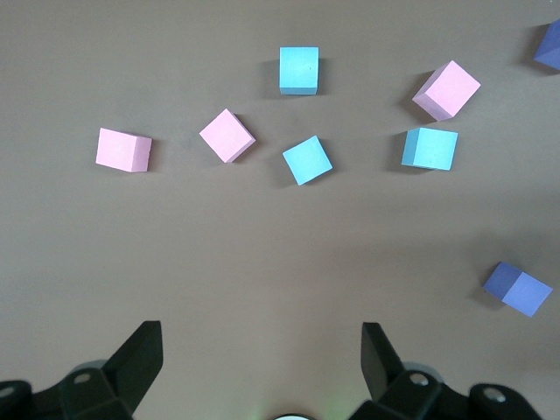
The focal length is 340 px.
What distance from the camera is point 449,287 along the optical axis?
0.630 meters

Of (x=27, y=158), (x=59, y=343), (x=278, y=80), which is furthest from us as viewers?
(x=59, y=343)

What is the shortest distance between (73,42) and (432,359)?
882 mm

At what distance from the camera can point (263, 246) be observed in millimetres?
632

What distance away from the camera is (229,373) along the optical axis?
0.676m

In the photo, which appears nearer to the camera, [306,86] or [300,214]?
[306,86]

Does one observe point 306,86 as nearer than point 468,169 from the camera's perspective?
Yes

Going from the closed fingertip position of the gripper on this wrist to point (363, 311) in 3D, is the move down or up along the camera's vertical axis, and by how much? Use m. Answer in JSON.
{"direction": "down", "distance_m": 0.125}

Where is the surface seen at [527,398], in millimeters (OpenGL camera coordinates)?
(476, -360, -657)

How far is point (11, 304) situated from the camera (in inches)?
26.46

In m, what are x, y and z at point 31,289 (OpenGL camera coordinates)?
(-0.497, -0.149, -0.665)

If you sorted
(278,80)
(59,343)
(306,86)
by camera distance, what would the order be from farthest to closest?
(59,343), (278,80), (306,86)

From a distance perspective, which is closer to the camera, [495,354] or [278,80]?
[278,80]

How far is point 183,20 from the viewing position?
577 millimetres

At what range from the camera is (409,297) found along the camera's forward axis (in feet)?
2.087

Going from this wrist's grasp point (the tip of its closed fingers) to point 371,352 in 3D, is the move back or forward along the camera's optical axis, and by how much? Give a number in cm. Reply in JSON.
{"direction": "back", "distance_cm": 3.0}

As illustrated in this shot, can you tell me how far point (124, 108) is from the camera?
60.4 cm

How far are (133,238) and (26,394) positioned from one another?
1.908 ft

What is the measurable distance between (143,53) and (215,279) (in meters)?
0.425

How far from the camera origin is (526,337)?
0.638 meters

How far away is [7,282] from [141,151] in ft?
1.296

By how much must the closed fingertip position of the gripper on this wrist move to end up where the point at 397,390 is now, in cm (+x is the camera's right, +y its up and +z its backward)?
(4.5, 0.9, 6.3)

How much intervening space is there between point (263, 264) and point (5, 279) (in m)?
0.514

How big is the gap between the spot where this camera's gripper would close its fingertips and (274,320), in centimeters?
51.1

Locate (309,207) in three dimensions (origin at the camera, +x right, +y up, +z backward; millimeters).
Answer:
(48, 11, -618)

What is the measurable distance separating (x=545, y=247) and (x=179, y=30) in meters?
0.757

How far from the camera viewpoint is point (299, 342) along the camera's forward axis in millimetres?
659
